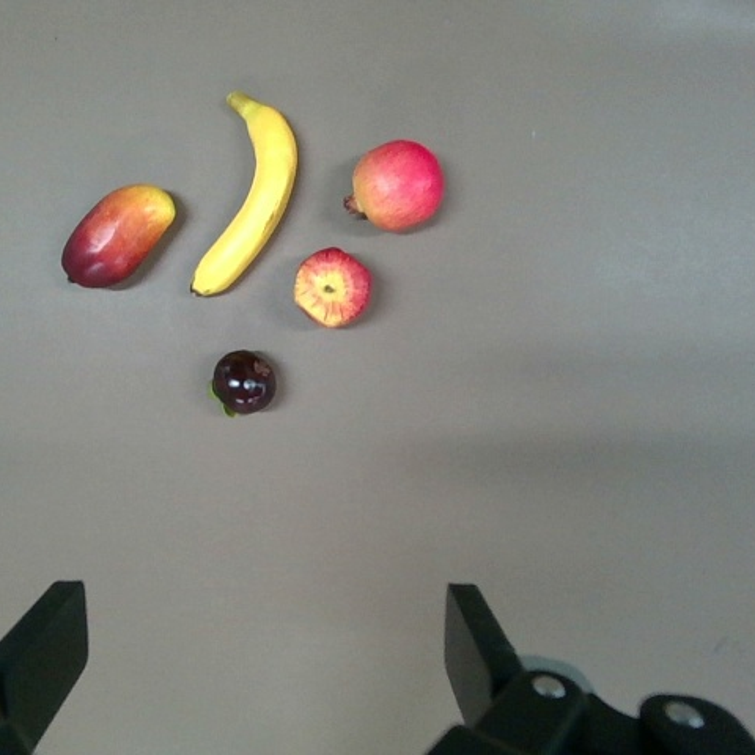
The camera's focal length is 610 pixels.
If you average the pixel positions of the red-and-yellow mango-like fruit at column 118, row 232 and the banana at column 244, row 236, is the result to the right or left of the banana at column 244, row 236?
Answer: Left.
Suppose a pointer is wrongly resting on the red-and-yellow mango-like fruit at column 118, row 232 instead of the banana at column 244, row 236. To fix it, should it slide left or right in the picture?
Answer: Right.
